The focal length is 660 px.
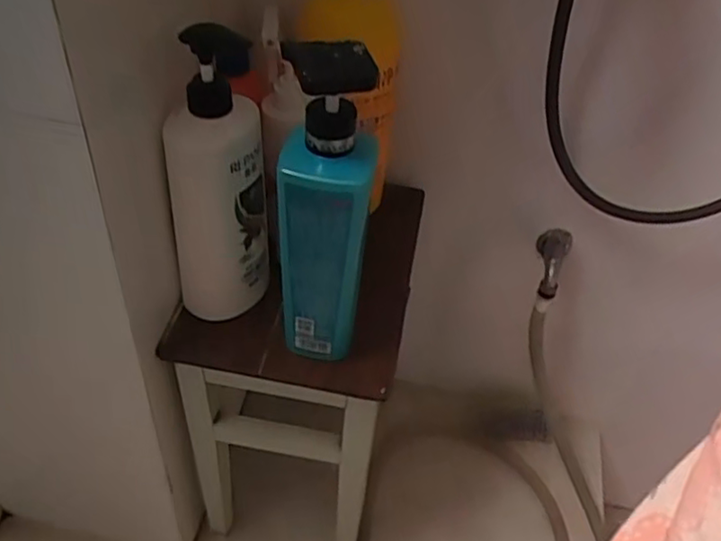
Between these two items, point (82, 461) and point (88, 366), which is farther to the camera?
point (82, 461)

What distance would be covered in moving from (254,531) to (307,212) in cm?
60.3

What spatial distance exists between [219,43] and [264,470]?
22.89 inches

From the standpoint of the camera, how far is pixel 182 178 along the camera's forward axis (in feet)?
1.746

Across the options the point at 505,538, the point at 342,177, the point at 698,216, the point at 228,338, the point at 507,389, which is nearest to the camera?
the point at 342,177

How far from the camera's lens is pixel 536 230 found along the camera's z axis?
0.842 m

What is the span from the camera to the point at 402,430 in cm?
99.7

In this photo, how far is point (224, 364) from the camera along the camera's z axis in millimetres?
621

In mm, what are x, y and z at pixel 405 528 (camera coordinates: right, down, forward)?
(64, 364, 921)

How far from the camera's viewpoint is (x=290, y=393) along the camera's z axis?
25.26 inches

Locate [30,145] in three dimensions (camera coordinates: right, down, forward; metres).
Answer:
(-0.241, -0.092, 0.479)

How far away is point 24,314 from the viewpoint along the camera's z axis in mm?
676

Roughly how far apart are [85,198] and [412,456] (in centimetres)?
63.6

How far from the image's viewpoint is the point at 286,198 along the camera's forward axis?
0.488 m

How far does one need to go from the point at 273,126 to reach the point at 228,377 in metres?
0.253

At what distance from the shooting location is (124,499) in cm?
86.4

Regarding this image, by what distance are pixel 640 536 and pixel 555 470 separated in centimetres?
70.2

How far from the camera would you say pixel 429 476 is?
0.966 metres

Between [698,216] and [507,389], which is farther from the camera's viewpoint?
[507,389]

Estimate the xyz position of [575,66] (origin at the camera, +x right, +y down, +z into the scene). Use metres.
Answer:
(0.220, -0.208, 0.672)

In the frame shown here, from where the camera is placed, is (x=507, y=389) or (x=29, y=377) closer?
(x=29, y=377)

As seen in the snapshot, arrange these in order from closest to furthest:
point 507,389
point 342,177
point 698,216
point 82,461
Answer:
point 342,177
point 698,216
point 82,461
point 507,389

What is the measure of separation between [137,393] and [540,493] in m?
0.584
